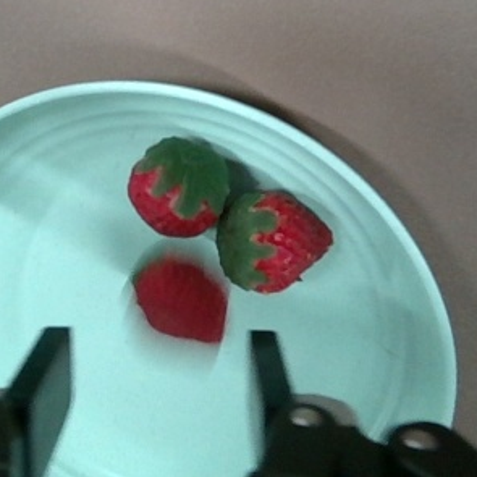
### Suppose the planner flips the frame vertically. Which side, right or left, holds the pale mint-green round shallow plate seen at 21,238?
Left

### Would someone who claims the pale mint-green round shallow plate seen at 21,238 lies right of the image centre be mistaken?
Yes

